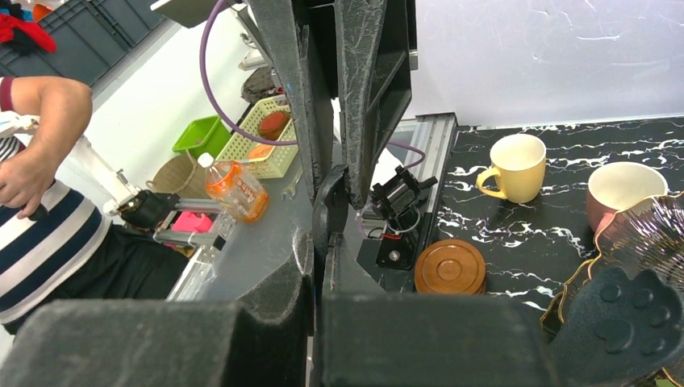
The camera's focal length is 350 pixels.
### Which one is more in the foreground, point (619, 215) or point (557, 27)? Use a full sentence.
Comparing point (619, 215) with point (557, 27), the nearer to the camera is point (619, 215).

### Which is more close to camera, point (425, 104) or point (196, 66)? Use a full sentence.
Point (425, 104) and point (196, 66) differ in depth, and the closer of them is point (425, 104).

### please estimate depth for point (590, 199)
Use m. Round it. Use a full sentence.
Point (590, 199) appears at a camera distance of 0.47 meters.

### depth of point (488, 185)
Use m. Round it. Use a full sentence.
In this image, the depth of point (488, 185) is roughly 0.66 meters.

